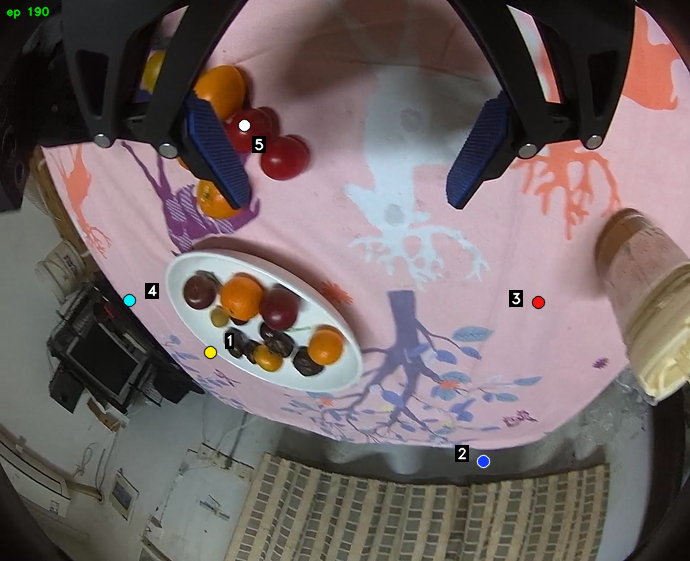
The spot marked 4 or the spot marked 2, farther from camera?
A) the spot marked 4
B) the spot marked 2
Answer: B) the spot marked 2
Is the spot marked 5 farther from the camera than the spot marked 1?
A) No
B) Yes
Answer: A) No
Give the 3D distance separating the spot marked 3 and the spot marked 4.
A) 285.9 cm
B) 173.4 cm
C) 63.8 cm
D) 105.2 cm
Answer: C) 63.8 cm
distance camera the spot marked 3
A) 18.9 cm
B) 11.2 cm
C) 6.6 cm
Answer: A) 18.9 cm
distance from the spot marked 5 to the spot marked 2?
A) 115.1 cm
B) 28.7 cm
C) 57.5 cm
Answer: A) 115.1 cm
